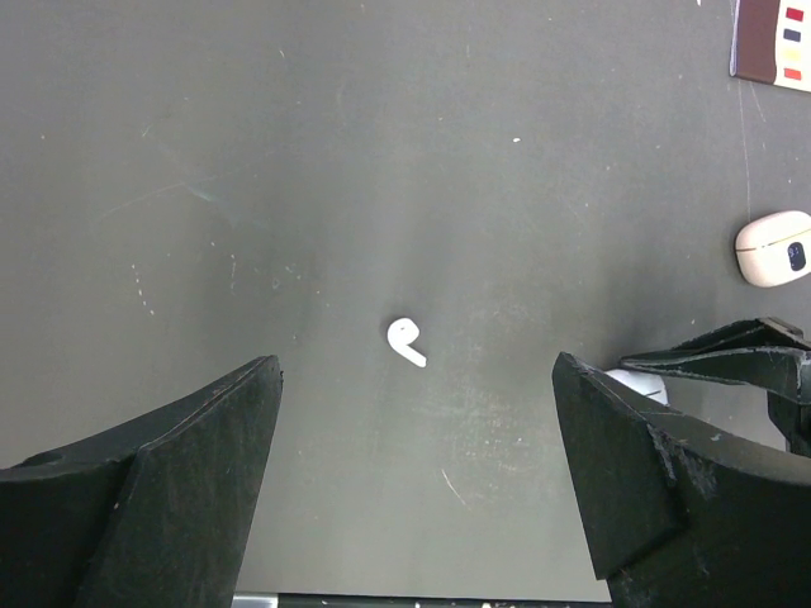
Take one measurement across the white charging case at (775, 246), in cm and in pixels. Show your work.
Physical size: about 4.5 cm
Endpoints: (768, 215), (785, 282)
Size in the image = sqrt((785 - 768)^2 + (282 - 215)^2) = 69 px
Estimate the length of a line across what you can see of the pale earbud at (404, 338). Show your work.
Physical size: about 2.5 cm
Endpoints: (399, 320), (410, 360)
Size in the image = sqrt((410 - 399)^2 + (360 - 320)^2) = 41 px
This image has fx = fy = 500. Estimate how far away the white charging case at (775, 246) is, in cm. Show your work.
Distance = focal length * physical size / size in the image = 500 * 4.5 / 69 = 32.6 cm
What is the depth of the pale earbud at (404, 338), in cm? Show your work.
Distance = focal length * physical size / size in the image = 500 * 2.5 / 41 = 30.5 cm
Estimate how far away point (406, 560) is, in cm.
29.7
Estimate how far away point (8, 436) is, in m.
0.255
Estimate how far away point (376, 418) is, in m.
0.291
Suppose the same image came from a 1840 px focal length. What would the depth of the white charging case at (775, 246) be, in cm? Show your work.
Distance = focal length * physical size / size in the image = 1840 * 4.5 / 69 = 120.0 cm
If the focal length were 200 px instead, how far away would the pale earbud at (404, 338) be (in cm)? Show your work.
Distance = focal length * physical size / size in the image = 200 * 2.5 / 41 = 12.2 cm
